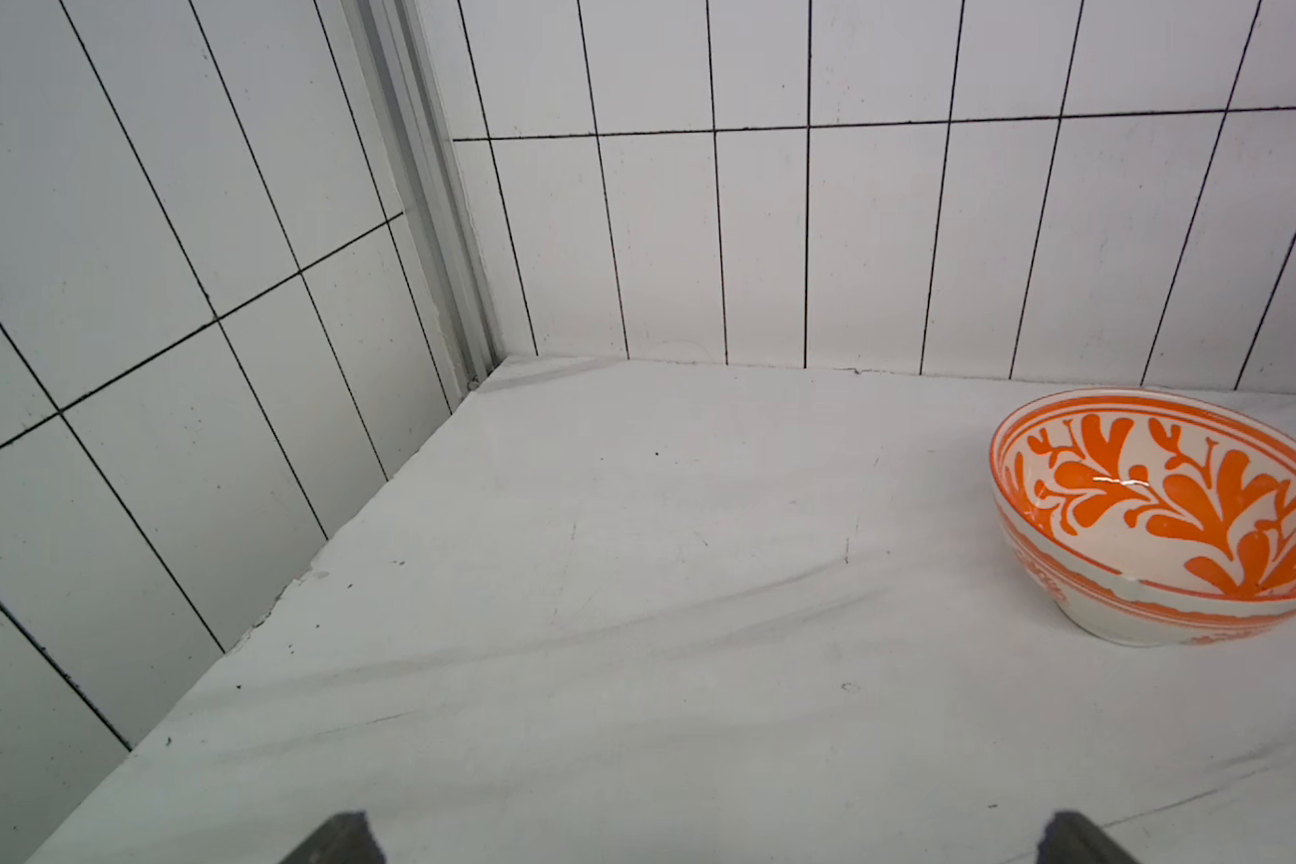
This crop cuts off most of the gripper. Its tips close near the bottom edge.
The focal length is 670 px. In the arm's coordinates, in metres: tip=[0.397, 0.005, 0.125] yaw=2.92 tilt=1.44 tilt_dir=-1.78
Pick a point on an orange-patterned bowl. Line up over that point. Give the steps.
Orange-patterned bowl: at (1181, 525)
Going straight down, the gripper lands: below the image
Gap right in the image ≈ 0.198 m
Gap up in the image ≈ 0.158 m
Image right, in the arm's axes = (cos(yaw), sin(yaw)) = (cos(2.92), sin(2.92)) = (-0.976, 0.220)
Image up, in the arm's axes = (-sin(yaw), cos(yaw)) = (-0.220, -0.976)
Move = gap right * image right + gap up * image up = 0.198 * (-0.976, 0.220) + 0.158 * (-0.220, -0.976) = (-0.228, -0.111) m
Goal = tip + move = (0.397, 0.005) + (-0.228, -0.111) = (0.169, -0.106) m
Length of the move = sqrt((-0.228)^2 + (-0.111)^2) = 0.254 m
Lined up before moving (within 0.02 m)? 0.254 >= 0.02, so no
